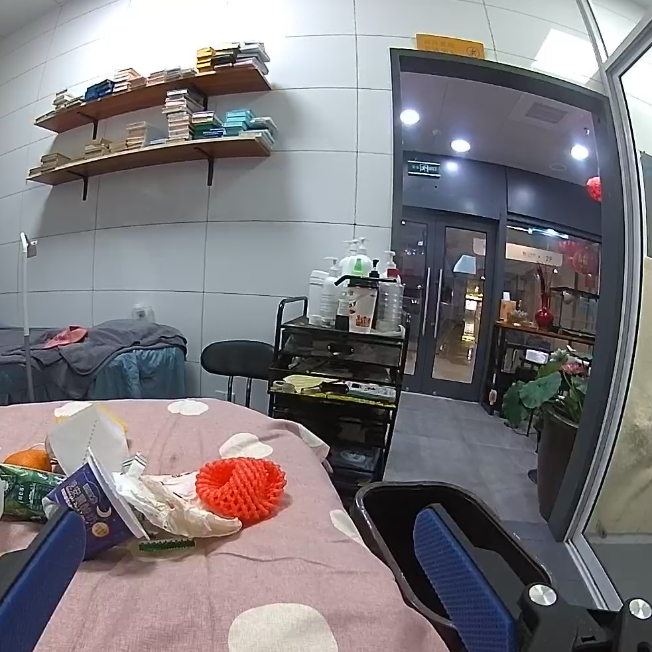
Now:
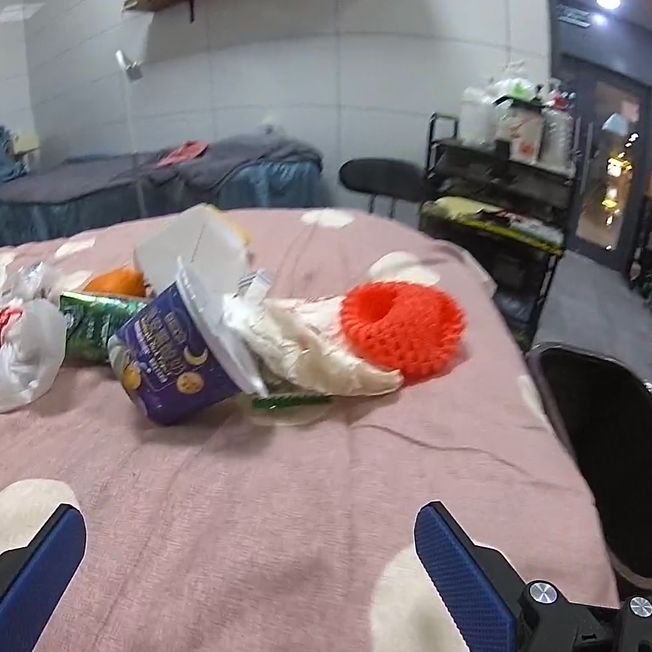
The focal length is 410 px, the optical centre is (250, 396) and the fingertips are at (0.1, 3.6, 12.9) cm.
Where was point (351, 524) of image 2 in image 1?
[210, 602]
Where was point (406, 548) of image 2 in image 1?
[246, 610]
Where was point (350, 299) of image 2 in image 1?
[202, 473]
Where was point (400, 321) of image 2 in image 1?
[237, 485]
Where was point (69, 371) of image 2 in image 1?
[4, 523]
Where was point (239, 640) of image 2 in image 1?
out of view
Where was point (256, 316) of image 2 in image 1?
[137, 487]
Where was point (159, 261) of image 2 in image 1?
[64, 446]
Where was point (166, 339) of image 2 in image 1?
[84, 501]
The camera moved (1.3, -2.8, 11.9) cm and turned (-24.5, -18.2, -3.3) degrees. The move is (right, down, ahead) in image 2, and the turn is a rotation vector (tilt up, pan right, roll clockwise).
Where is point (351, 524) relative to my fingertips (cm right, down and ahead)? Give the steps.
Match in image 1: (210, 602)
Lens distortion: too large to triangulate
Depth by eye ≈ 15.8 cm
Right of the camera ≈ 4.1 cm
Down from the camera ≈ 5.3 cm
From the fingertips = (right, down, depth) - fingertips = (4.1, 5.3, 15.8) - (0.1, 3.6, 12.9) = (4.0, 1.7, 2.9) cm
Between the fingers? no
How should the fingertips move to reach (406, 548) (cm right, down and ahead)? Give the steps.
Match in image 1: (246, 610)
Lens distortion: too large to triangulate
Depth by eye ≈ 14.5 cm
Right of the camera ≈ 6.1 cm
Down from the camera ≈ 6.0 cm
From the fingertips = (right, down, depth) - fingertips = (6.1, 6.0, 14.5) - (0.1, 3.6, 12.9) = (6.0, 2.4, 1.6) cm
Between the fingers? no
